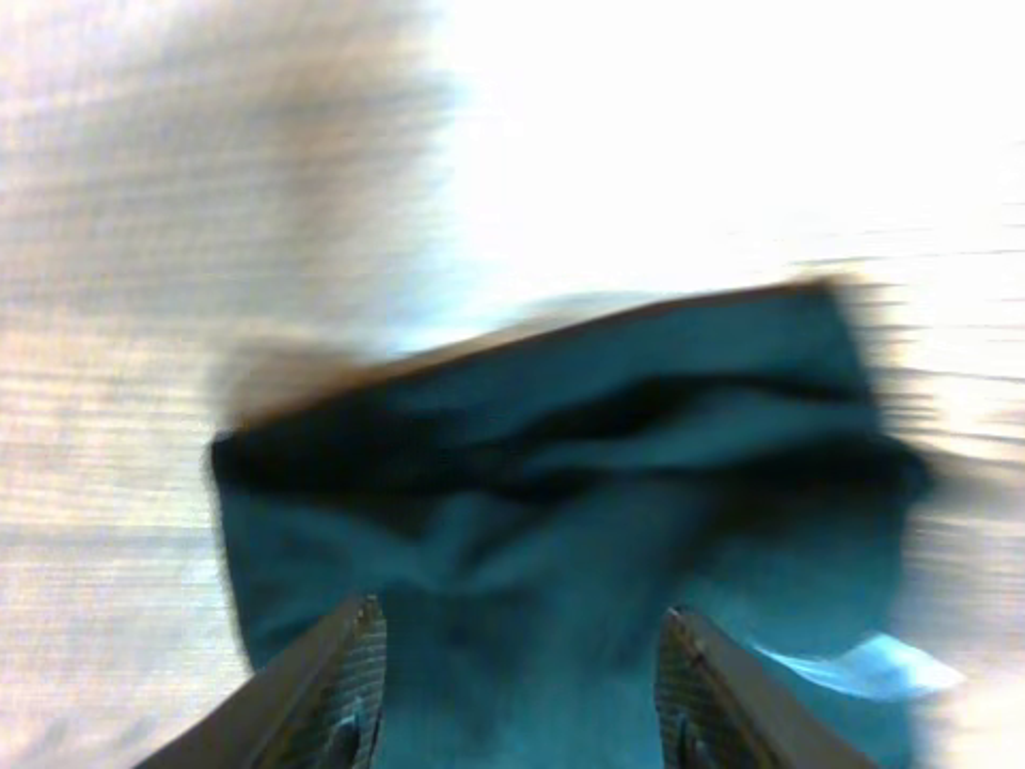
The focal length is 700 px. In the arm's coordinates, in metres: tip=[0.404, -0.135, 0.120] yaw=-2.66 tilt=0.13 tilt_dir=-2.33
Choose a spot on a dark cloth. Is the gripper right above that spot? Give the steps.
Dark cloth: at (566, 503)
Going straight down, the gripper lands at: (473, 328)
Offset right in the image ≈ 0.031 m
Offset up in the image ≈ -0.067 m
Image right, in the arm's axes = (cos(yaw), sin(yaw)) = (cos(-2.66), sin(-2.66)) = (-0.886, -0.463)
Image up, in the arm's axes = (-sin(yaw), cos(yaw)) = (0.463, -0.886)
Move = offset right · image right + offset up · image up = 0.031 · (-0.886, -0.463) + (-0.067) · (0.463, -0.886) = (-0.058, 0.045) m
Target = tip + move = (0.404, -0.135) + (-0.058, 0.045) = (0.346, -0.090) m
Length of the move = √((-0.058)² + 0.045²) = 0.073 m
Lined up (within 0.02 m)? 0.073 ≥ 0.02, so no
